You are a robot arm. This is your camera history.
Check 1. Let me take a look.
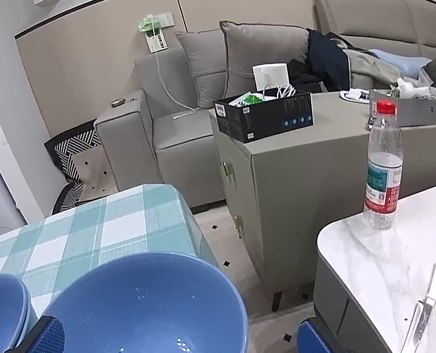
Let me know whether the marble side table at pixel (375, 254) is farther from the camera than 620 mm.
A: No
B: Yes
A
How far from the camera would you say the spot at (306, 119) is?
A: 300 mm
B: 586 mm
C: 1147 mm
B
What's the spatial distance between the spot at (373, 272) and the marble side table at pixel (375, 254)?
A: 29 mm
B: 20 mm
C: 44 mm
C
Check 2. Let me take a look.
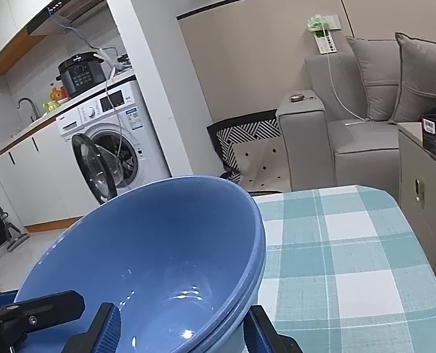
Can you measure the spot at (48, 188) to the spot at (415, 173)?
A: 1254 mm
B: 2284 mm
B
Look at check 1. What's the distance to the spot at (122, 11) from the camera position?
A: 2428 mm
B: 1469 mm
B
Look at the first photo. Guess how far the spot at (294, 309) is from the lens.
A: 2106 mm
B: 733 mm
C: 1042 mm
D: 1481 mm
B
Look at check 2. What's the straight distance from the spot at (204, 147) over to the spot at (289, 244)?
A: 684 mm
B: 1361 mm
B
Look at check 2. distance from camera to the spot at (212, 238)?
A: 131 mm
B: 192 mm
B
